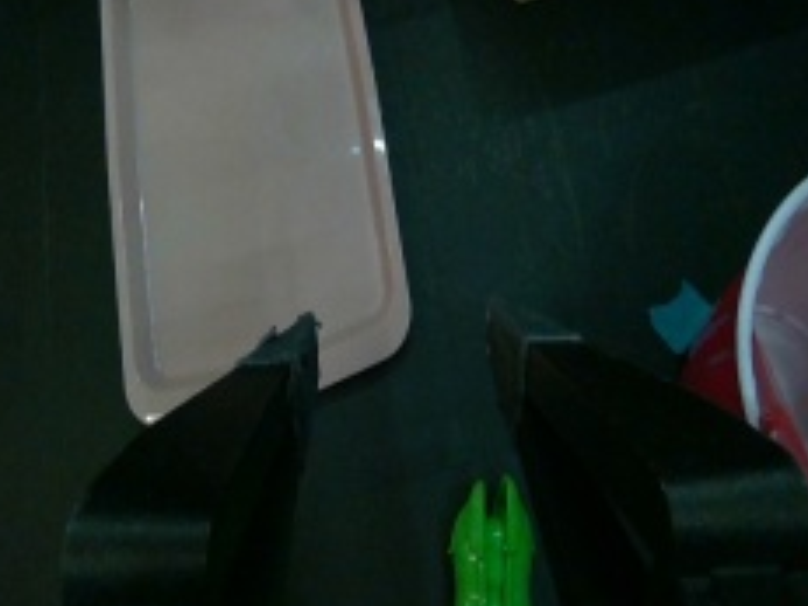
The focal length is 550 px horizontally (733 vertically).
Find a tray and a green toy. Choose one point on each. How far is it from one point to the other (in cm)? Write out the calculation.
Tray: pixel (243, 138), depth ≈ 28.6 cm
Green toy: pixel (477, 586), depth ≈ 21.4 cm
Offset across the image ≈ 18.1 cm
Depth offset = 28.6 - 21.4 = 7.2 cm
Total distance = √(offset across the image² + depth offset²) = √(18.1² + 7.2²) = 19.5 cm
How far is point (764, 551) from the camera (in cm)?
7.1
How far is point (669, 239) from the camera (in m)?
0.252
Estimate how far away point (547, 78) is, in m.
0.277
